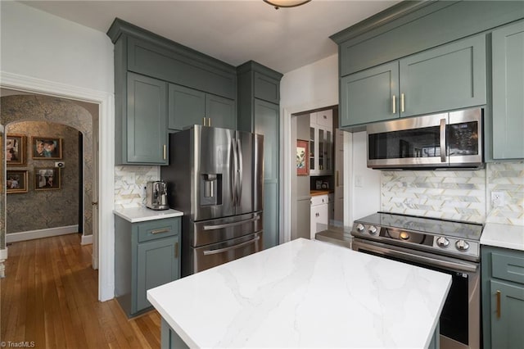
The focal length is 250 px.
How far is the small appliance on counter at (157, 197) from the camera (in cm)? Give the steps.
Edges: (157, 180), (157, 210)
Real size ≈ 30.7 cm
Apparent size = 210 − 180 = 30 px
Depth = focal length × real size / apparent size = 250 × 30.7 / 30 = 255.8 cm
